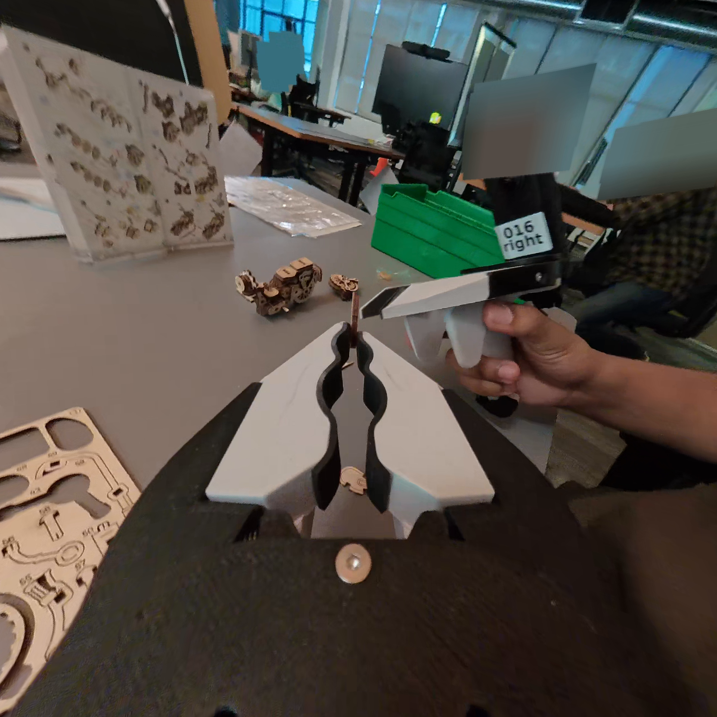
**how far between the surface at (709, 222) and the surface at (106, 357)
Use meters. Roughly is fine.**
~2.22 m.

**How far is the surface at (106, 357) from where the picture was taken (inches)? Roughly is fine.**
~9 in.

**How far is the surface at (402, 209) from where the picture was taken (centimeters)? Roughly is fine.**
~50 cm.

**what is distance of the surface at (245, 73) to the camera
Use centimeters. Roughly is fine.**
~366 cm.

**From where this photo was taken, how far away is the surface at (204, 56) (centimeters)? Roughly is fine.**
~35 cm.

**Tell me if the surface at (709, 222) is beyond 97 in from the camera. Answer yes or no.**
No.

